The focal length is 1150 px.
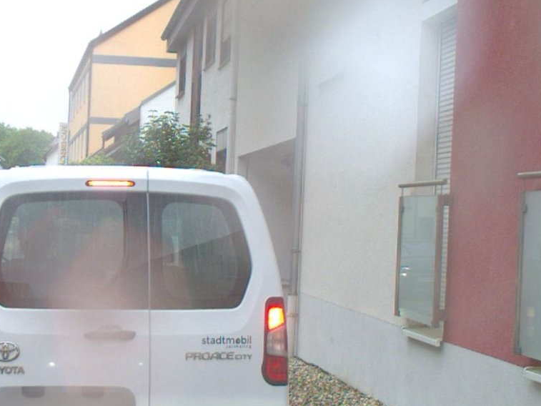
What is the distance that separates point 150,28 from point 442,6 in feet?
151

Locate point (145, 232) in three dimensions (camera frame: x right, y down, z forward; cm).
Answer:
(-60, 14, 547)

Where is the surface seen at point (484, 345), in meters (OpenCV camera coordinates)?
(1.45, 0.92, 7.95)

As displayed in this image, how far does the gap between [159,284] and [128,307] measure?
182 millimetres

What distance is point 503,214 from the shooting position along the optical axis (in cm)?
775

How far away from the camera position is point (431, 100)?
31.5 feet

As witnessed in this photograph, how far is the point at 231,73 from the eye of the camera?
21.0 m

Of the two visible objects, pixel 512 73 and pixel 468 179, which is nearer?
pixel 512 73

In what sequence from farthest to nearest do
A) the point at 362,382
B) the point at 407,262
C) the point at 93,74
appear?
1. the point at 93,74
2. the point at 362,382
3. the point at 407,262

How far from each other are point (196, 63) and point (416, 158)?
59.8 ft

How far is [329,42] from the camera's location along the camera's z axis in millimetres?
13394

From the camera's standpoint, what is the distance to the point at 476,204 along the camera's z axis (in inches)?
326

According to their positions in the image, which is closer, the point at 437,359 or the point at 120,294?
the point at 120,294

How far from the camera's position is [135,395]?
5.39 m

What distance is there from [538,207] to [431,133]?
8.51 feet

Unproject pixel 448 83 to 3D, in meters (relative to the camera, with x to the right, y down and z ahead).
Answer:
(1.44, -0.92, 9.49)

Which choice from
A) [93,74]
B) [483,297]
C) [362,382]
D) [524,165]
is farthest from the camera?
[93,74]

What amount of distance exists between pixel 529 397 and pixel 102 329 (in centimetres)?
306

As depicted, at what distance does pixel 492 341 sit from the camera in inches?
308

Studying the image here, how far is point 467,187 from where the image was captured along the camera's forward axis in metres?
8.42

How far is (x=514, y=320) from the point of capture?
296 inches

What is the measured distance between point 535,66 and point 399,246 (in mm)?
3011

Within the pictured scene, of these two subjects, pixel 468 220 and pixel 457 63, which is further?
pixel 457 63
